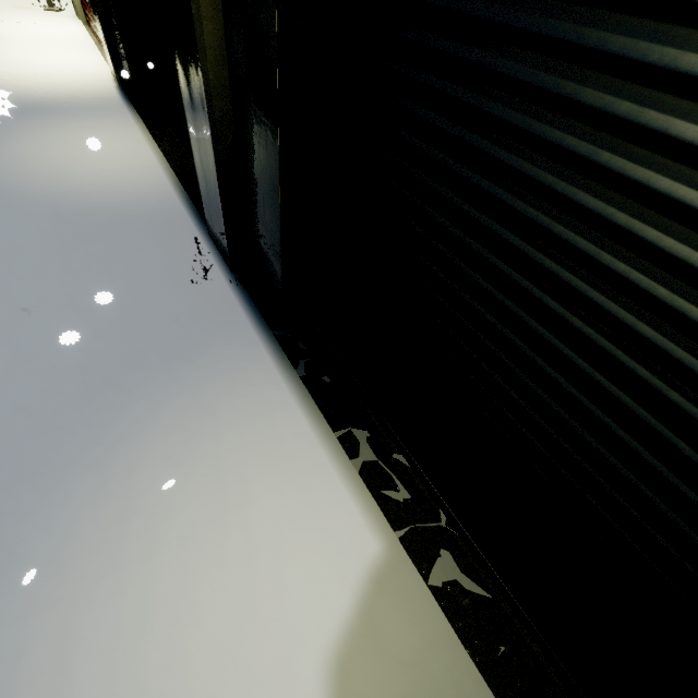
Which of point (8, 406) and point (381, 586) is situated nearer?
point (381, 586)

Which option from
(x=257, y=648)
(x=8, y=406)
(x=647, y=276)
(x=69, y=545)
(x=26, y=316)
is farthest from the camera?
(x=26, y=316)

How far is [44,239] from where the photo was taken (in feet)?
14.2

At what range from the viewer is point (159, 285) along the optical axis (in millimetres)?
4035

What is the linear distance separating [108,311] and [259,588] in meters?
3.08

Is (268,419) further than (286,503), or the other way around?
(268,419)

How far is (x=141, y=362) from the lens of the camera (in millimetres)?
3299

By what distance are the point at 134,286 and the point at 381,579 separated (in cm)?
384

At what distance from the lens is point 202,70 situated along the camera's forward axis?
2.86 metres

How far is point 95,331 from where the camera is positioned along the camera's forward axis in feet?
11.5

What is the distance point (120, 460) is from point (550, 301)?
3.09m

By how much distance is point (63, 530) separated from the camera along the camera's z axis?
2.35m

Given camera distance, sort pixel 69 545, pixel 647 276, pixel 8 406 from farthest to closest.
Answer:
pixel 8 406, pixel 69 545, pixel 647 276

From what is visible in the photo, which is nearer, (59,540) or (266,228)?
(59,540)

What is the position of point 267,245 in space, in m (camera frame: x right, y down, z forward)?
(-0.81, -1.03, 3.50)

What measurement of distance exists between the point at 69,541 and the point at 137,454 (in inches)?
25.7

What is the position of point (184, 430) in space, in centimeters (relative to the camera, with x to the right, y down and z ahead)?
(-138, 68, 293)

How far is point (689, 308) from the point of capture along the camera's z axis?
1142 millimetres

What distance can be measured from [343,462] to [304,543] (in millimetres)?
664

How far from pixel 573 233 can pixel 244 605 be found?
8.95 ft

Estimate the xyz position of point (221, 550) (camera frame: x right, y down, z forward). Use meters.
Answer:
(-0.87, 1.38, 2.40)

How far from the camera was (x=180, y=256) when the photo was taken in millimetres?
4414

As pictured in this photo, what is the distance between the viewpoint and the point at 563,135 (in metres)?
1.29
